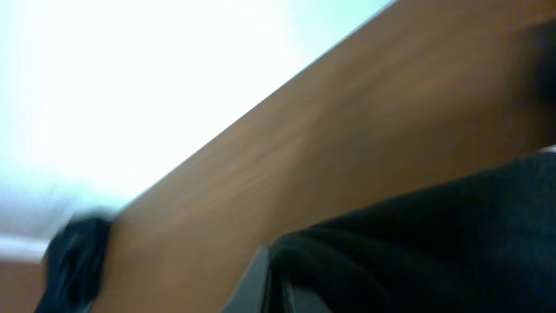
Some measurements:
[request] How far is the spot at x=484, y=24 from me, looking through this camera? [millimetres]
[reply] 260 mm.
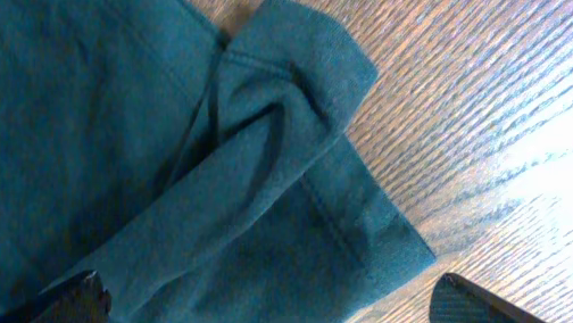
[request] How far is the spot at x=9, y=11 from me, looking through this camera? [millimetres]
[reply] 159 mm.
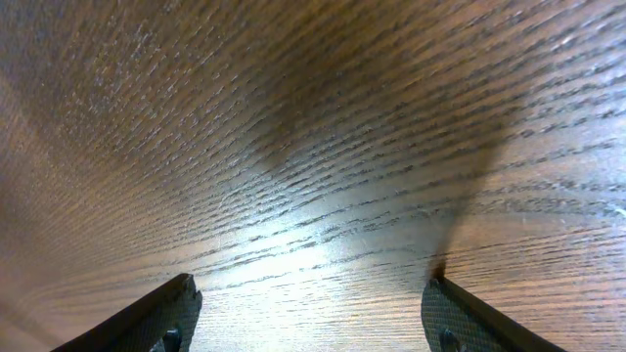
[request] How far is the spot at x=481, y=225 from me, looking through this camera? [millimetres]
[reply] 78 mm.
